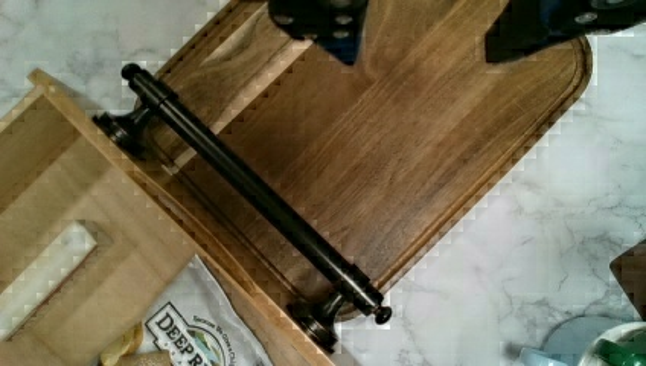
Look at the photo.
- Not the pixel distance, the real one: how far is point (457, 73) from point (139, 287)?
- ~36.2cm.
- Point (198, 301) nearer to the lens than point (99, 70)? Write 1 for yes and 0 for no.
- 1
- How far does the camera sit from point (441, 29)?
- ~46.9cm.
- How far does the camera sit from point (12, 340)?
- ~42.6cm.
